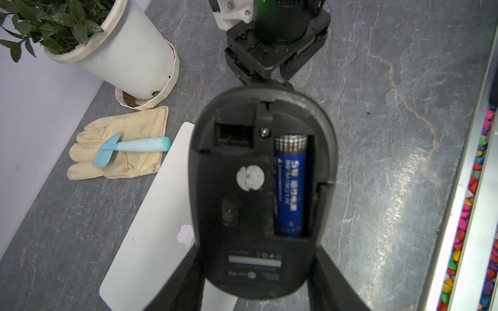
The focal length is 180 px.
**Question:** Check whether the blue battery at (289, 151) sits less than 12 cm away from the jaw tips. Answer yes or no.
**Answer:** Yes

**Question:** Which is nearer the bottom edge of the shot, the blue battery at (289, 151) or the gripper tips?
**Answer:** The gripper tips

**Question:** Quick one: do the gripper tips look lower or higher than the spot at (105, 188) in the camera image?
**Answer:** Lower

